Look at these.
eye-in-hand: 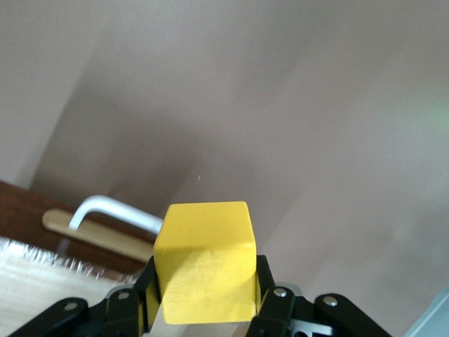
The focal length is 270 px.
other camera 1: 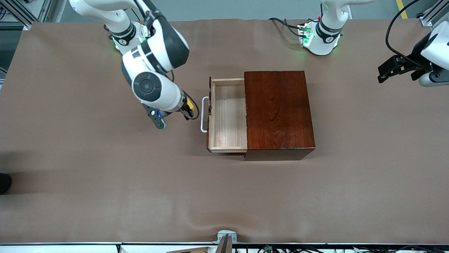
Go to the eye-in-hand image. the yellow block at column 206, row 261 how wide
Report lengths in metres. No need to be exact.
about 0.05 m
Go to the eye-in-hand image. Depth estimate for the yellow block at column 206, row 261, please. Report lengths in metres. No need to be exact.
about 0.13 m
